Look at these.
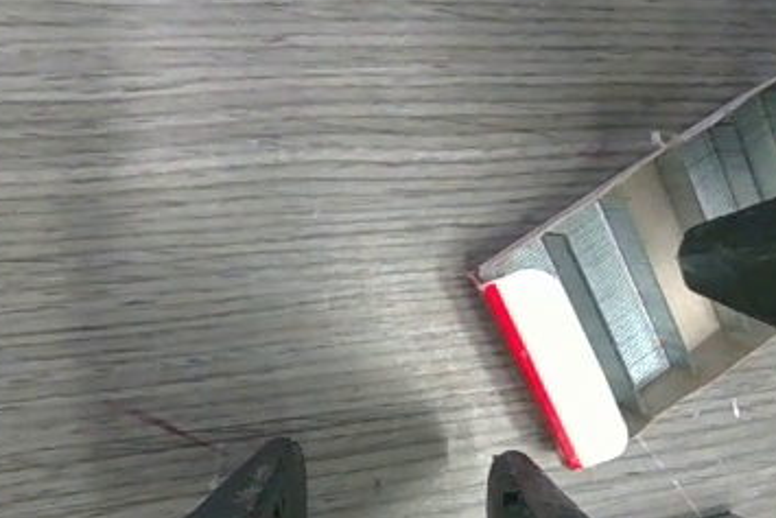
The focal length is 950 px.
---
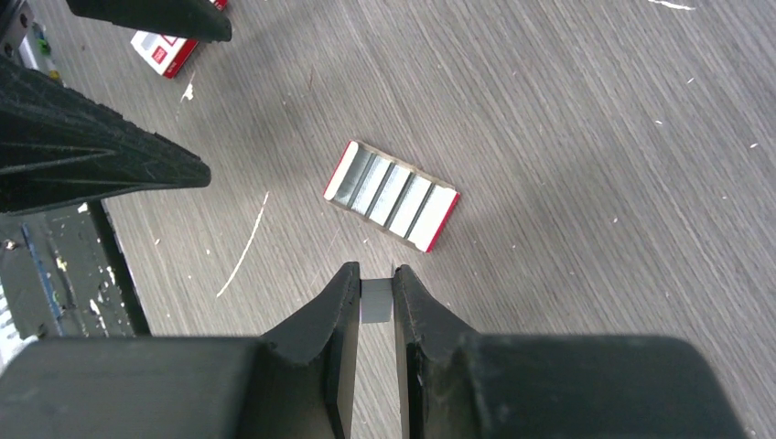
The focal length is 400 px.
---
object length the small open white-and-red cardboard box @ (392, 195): 0.072 meters
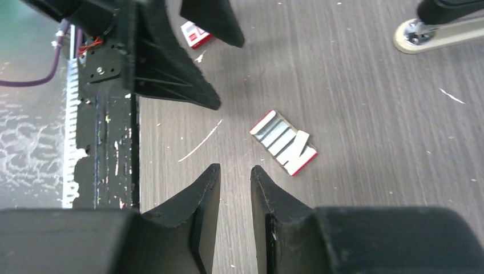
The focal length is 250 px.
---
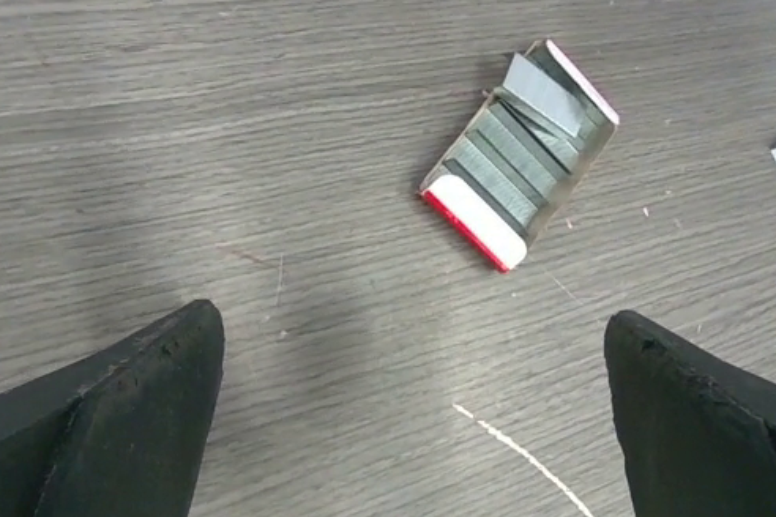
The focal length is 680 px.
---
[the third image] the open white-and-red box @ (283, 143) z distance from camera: 0.284 meters
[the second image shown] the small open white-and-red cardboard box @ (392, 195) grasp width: 0.041 meters
